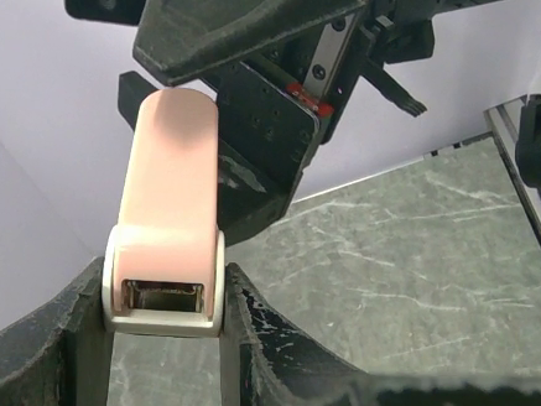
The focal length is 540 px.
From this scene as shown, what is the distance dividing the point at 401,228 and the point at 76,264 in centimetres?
59.6

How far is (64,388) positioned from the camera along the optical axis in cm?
8.1

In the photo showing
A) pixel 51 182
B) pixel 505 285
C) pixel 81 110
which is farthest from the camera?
pixel 51 182

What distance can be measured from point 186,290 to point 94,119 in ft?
2.54

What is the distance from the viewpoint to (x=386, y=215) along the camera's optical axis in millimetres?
693

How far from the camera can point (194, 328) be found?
4.65 inches

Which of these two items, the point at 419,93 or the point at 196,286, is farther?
the point at 419,93

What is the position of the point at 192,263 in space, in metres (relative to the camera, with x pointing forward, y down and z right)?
(0.113, 0.013, -0.017)

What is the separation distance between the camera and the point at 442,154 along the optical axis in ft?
2.48

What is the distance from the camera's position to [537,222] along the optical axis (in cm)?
58.1

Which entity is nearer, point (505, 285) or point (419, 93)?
point (505, 285)

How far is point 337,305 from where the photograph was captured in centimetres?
60.6

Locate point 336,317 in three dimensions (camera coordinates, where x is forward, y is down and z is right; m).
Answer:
(0.592, 0.124, 0.069)

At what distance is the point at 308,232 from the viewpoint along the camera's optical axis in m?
0.74

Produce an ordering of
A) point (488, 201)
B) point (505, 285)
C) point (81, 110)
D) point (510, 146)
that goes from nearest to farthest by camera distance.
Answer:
point (505, 285) → point (488, 201) → point (510, 146) → point (81, 110)

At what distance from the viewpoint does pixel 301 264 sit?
2.273ft

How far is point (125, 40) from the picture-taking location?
0.75m

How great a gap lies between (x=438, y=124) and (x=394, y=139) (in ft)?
0.20

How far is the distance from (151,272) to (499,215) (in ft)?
1.84

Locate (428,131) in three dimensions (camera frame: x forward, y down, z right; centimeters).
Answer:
(79.8, -10.1, 22.1)

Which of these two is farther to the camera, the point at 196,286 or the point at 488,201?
the point at 488,201

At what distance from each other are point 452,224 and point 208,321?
552 millimetres

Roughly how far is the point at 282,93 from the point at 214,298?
110 millimetres
